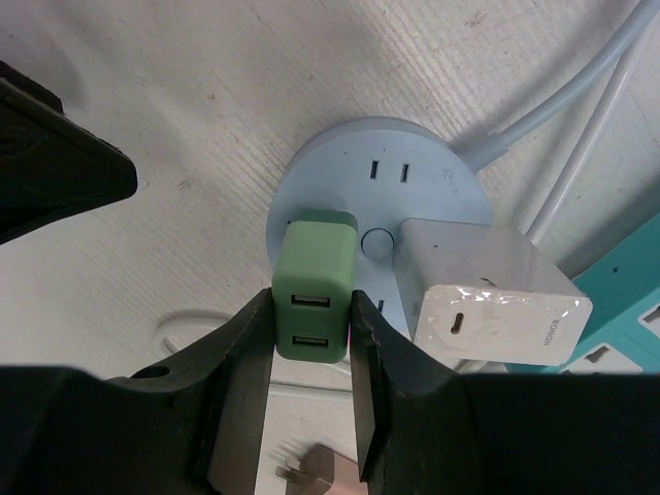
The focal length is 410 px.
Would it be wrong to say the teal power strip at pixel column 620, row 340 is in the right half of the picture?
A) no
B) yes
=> A)
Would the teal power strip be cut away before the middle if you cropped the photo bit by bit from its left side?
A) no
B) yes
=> A)
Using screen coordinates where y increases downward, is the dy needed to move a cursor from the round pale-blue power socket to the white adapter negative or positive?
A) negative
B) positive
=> B)
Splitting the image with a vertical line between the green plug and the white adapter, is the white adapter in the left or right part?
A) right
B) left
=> A)
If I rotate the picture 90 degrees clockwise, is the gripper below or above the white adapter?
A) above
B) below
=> A)
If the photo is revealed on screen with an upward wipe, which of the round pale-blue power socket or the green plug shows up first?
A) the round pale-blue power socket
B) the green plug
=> B)
